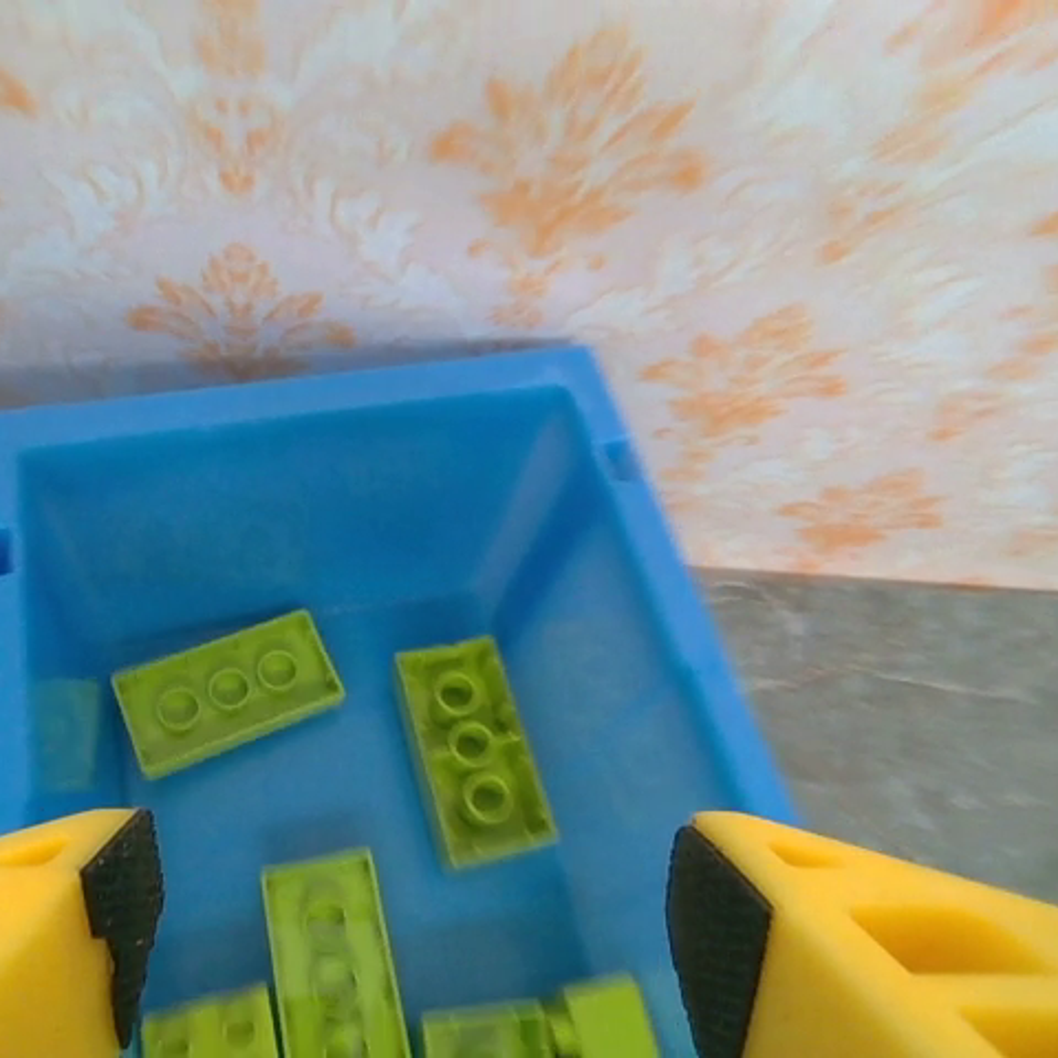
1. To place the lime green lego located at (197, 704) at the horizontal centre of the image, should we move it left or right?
Right
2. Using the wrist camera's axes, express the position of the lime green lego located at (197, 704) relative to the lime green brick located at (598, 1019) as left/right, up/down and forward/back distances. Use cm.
11.2 centimeters left, 7.0 centimeters up, 4.7 centimeters forward
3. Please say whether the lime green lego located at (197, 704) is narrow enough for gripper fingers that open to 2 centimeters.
No
